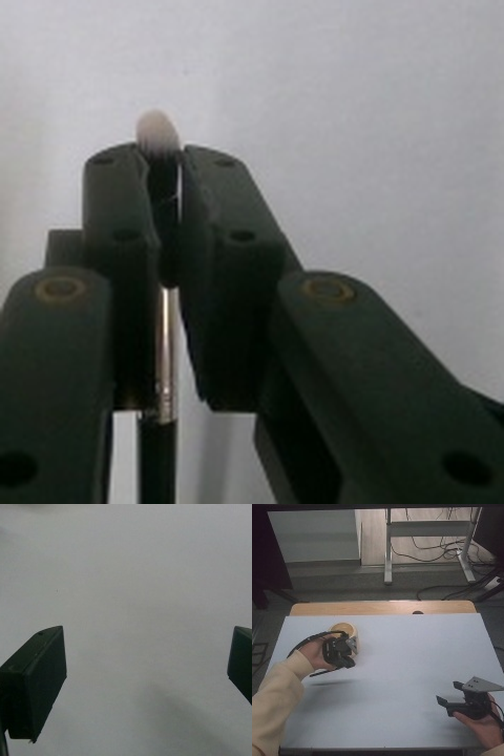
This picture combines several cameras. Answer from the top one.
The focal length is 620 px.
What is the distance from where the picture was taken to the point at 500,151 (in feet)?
0.606

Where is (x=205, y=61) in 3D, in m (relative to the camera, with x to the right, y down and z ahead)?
(-0.014, -0.054, 0.175)

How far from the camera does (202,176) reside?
0.100m

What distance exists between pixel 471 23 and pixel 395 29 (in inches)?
0.80

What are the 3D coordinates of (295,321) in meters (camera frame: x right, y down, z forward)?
(0.005, 0.008, 0.076)

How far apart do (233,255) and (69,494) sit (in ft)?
0.137

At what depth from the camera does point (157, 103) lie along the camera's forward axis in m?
0.173

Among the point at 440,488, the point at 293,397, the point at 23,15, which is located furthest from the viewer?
the point at 23,15

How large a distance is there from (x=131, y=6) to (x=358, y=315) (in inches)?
5.11

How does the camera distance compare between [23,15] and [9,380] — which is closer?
[9,380]

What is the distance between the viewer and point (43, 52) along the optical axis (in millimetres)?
169

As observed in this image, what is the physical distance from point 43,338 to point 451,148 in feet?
0.475

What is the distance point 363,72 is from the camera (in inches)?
7.08

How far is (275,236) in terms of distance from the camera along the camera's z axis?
0.087m

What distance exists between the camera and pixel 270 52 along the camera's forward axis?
0.177 metres

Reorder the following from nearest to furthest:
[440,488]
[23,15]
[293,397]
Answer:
1. [440,488]
2. [293,397]
3. [23,15]

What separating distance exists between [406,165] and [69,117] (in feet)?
0.312

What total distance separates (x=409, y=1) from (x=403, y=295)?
0.081 metres

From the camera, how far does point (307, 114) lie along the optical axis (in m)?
0.178

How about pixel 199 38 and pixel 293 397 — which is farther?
pixel 199 38

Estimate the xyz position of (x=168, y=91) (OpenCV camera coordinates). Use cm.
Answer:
(-2.4, -4.5, 17.4)

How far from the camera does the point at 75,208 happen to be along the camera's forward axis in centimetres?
17.2

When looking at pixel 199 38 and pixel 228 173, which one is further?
pixel 199 38
